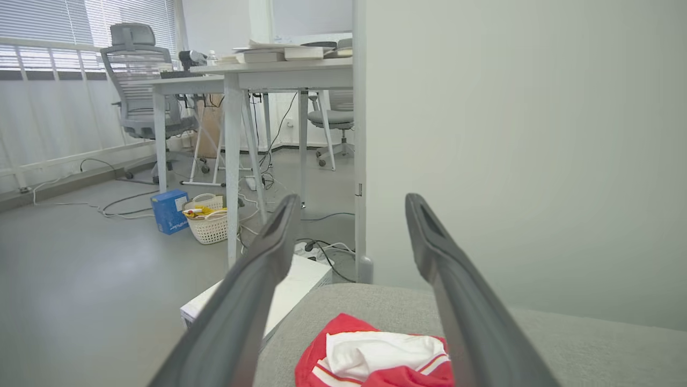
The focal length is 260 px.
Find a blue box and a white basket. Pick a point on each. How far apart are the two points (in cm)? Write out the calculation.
Blue box: at (168, 202), depth ≈ 132.6 cm
White basket: at (208, 229), depth ≈ 122.7 cm
Offset in the image plane ≈ 28.9 cm
Depth offset = 132.6 - 122.7 = 9.9 cm
Total distance = sqrt(offset in the image plane^2 + depth offset^2) = sqrt(28.9^2 + 9.9^2) = 30.5 cm
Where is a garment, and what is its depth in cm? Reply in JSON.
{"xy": [354, 356], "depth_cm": 26.1}
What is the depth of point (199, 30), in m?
2.646
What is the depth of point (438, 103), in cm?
52.0
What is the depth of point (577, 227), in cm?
49.9
